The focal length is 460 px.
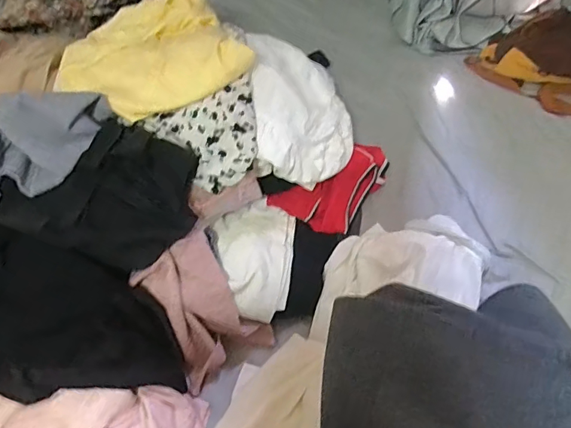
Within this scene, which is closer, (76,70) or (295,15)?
(76,70)

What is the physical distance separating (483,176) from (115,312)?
0.74 meters

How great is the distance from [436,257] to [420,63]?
0.52 metres

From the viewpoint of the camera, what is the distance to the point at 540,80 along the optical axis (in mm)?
1036

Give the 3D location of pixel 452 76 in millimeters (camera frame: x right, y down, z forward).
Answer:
(387, -319, 1064)

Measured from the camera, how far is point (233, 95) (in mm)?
753

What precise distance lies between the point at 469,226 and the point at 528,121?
11.67 inches

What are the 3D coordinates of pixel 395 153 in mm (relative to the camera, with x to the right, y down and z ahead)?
(236, -129, 985)

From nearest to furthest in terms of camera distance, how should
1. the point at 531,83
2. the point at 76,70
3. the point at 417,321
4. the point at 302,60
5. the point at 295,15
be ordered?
the point at 417,321, the point at 76,70, the point at 302,60, the point at 531,83, the point at 295,15

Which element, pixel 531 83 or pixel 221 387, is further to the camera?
pixel 531 83

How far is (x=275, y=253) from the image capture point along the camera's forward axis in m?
0.81

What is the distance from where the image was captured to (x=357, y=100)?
1052 millimetres

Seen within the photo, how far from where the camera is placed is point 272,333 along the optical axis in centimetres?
81.5

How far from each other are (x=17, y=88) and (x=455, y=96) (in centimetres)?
86.8

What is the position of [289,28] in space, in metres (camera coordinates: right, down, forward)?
(0.009, -0.454, 1.137)

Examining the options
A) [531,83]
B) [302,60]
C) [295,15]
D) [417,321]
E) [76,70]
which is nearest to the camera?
[417,321]

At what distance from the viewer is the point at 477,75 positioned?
1.07 m

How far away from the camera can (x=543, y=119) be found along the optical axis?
99.2 cm

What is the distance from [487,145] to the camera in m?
0.98

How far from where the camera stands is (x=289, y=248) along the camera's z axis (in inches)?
32.88

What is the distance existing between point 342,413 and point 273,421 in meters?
0.37

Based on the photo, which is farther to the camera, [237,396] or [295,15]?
[295,15]

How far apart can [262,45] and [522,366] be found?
0.69 meters
